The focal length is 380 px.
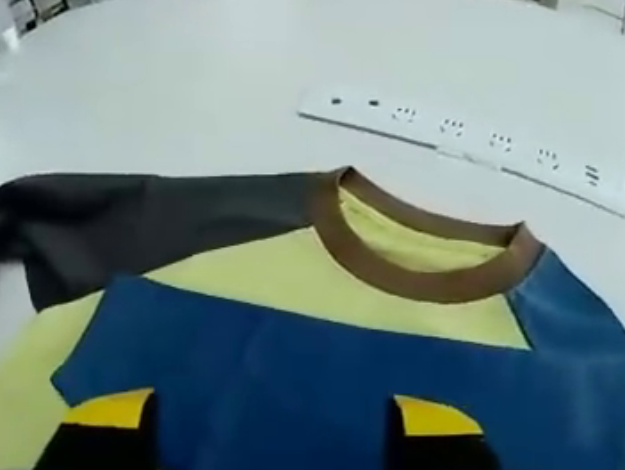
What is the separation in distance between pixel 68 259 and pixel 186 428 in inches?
5.81

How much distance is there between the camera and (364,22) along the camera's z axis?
47.4 centimetres

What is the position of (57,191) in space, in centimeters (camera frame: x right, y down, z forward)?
(-19.4, -3.3, 23.8)

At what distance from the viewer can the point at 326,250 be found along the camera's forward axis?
21.4 centimetres

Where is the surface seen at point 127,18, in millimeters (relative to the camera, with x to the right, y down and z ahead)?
(-439, -534, 723)

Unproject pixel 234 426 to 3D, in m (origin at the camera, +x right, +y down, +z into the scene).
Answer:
(-0.033, 0.086, 0.150)

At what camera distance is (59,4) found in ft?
13.803

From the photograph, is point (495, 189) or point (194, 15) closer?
point (495, 189)

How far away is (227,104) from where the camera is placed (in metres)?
0.342

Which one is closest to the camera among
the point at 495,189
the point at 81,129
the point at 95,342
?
the point at 95,342

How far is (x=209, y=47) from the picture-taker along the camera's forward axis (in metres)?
0.467

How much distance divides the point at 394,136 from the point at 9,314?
1.053ft

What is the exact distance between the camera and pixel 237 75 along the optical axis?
1.268 feet

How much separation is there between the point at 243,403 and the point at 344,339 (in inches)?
2.23

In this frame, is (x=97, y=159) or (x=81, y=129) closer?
(x=97, y=159)

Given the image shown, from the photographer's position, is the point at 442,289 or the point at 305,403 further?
the point at 442,289

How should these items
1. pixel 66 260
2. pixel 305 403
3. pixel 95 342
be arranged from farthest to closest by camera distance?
pixel 66 260 → pixel 95 342 → pixel 305 403

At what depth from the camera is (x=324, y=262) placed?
20.9cm

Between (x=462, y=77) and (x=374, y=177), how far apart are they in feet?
0.624

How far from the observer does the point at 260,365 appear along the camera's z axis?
16.9 centimetres

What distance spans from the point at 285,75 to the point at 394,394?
1.085ft

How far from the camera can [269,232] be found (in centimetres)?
22.6

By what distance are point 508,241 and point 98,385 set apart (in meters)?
0.246
